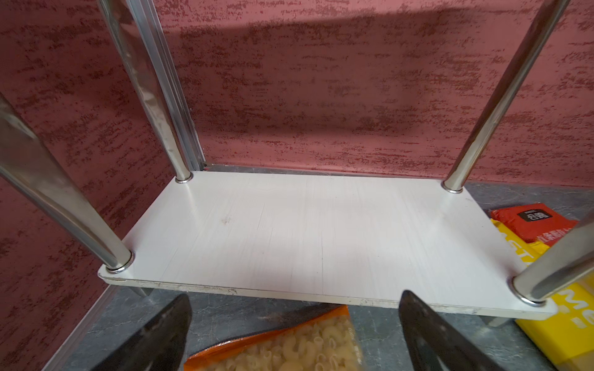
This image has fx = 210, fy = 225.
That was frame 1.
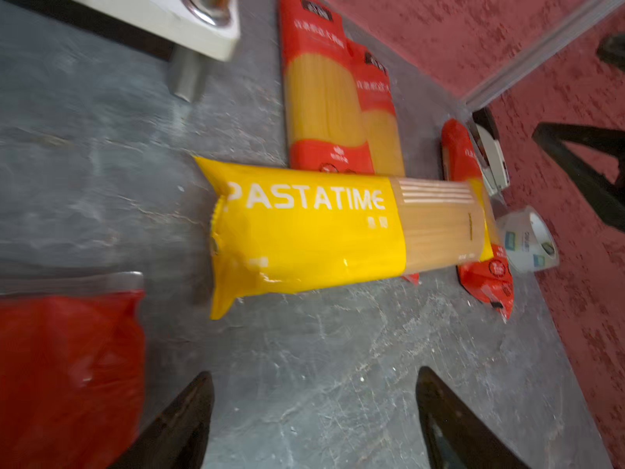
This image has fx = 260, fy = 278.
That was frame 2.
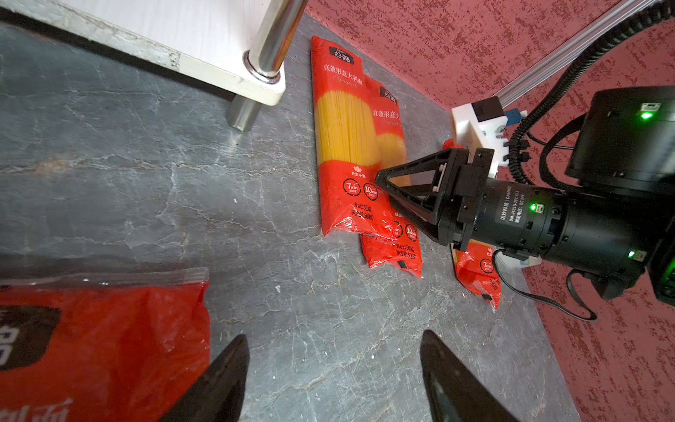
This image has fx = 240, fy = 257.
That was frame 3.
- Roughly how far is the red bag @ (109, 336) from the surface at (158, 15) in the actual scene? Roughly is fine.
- 18 centimetres
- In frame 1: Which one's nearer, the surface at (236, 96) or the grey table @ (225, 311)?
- The grey table @ (225, 311)
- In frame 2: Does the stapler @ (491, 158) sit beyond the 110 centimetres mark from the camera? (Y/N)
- N
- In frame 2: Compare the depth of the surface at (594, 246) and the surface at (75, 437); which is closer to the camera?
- The surface at (75, 437)
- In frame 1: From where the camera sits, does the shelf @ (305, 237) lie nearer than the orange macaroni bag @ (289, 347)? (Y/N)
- N
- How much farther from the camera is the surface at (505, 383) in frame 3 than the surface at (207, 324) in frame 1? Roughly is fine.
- 7 centimetres
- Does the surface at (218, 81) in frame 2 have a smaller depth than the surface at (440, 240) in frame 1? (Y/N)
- Y
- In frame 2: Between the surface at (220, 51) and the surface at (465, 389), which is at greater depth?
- The surface at (465, 389)
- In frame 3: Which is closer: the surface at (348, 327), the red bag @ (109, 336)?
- The red bag @ (109, 336)
